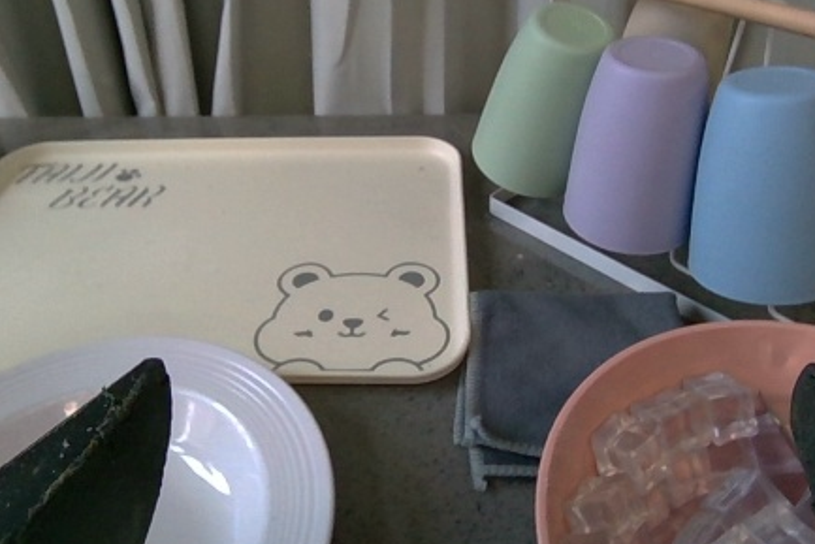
1. Would turning the camera right swing it toward or away from the grey cloth at pixel (539,343)?
toward
2. A hand reaching in from which edge of the photo is more likely to knock the grey cloth at pixel (539,343), left or right?
right
